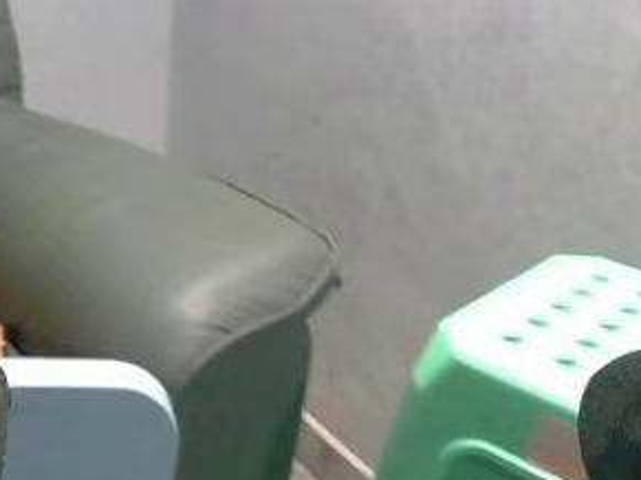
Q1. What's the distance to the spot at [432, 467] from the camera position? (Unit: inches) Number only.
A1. 25.9

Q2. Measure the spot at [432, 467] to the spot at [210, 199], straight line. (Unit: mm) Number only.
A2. 356

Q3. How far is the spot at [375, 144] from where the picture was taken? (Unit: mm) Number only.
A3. 1198

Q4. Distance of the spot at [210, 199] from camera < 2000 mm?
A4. Yep.

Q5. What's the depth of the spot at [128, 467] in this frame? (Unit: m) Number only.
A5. 0.470

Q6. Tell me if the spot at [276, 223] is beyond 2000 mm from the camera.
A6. Nope.

